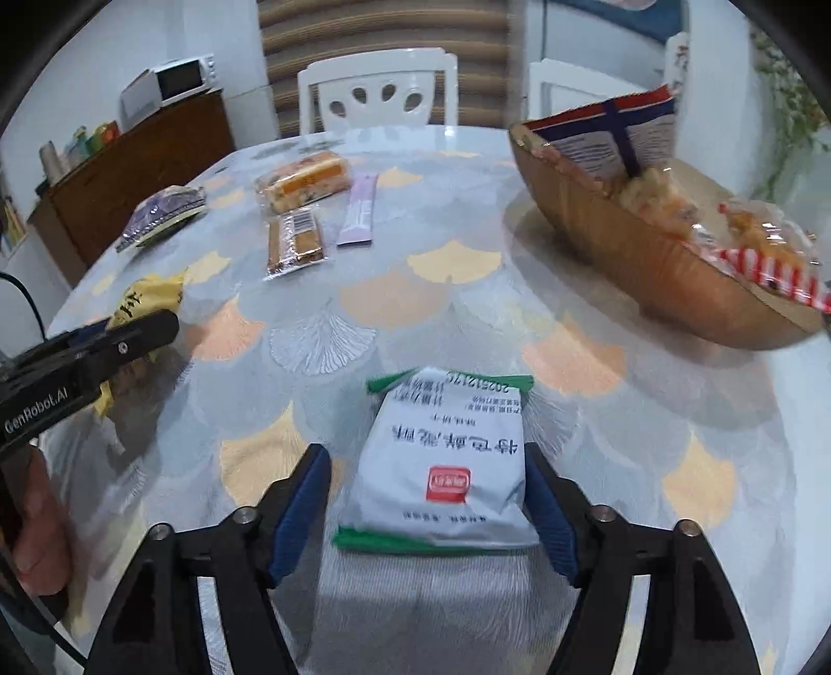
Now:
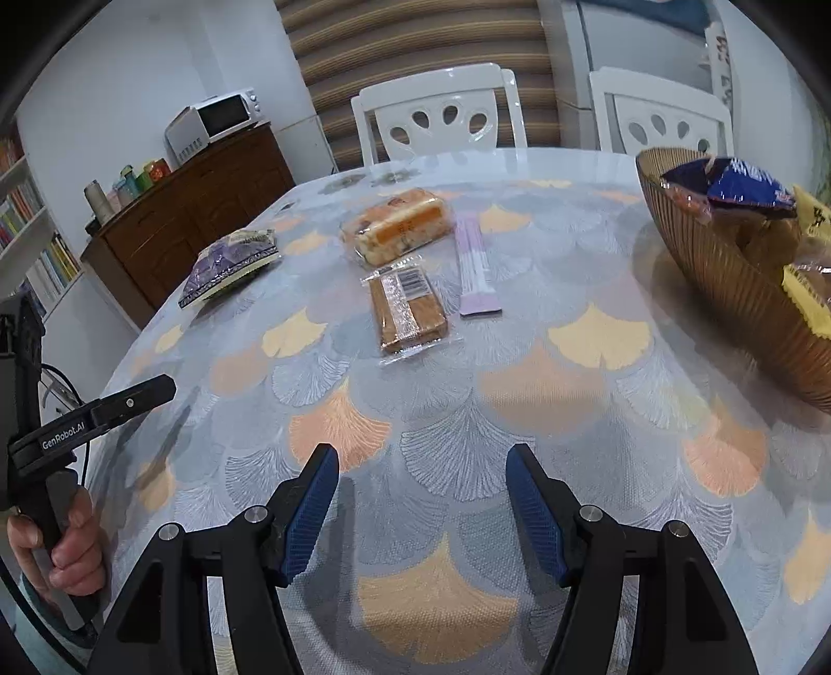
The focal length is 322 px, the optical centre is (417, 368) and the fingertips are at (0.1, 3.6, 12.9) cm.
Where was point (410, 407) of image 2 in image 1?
[280, 310]
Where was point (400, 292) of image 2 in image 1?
[291, 229]
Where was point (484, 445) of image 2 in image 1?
[332, 334]
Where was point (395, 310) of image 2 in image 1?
[283, 242]
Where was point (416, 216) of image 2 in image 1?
[319, 172]
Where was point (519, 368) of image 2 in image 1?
[374, 282]
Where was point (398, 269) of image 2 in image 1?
[295, 213]
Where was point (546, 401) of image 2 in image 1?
[390, 305]
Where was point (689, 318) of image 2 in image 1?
[549, 253]
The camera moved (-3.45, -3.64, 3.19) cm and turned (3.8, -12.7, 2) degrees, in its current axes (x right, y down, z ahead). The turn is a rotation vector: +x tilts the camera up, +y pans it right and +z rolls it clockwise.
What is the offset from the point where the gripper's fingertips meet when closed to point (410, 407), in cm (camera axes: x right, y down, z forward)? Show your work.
Match in image 1: (280, 310)
Lens distortion: too large to triangulate
Estimated depth ≈ 14.7 cm
Right of the camera = (x - centre x) · depth / focal length = (410 - 417) · 14.7 / 322 = -0.3 cm
Down from the camera = (y - centre y) · depth / focal length = (407 - 368) · 14.7 / 322 = 1.8 cm
From the fingertips = (right, down, depth) - fingertips = (-0.3, 1.8, 14.7) - (0.1, 3.6, 12.9) = (-0.4, -1.8, 1.8) cm
Between the fingers? no
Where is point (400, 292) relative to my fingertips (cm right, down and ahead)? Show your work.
Match in image 1: (291, 229)
Lens distortion: too large to triangulate
Estimated depth ≈ 18.4 cm
Right of the camera = (x - centre x) · depth / focal length = (400 - 417) · 18.4 / 322 = -1.0 cm
Down from the camera = (y - centre y) · depth / focal length = (292 - 368) · 18.4 / 322 = -4.3 cm
From the fingertips = (right, down, depth) - fingertips = (-1.0, -4.3, 18.4) - (0.1, 3.6, 12.9) = (-1.1, -7.9, 5.5) cm
Between the fingers? no
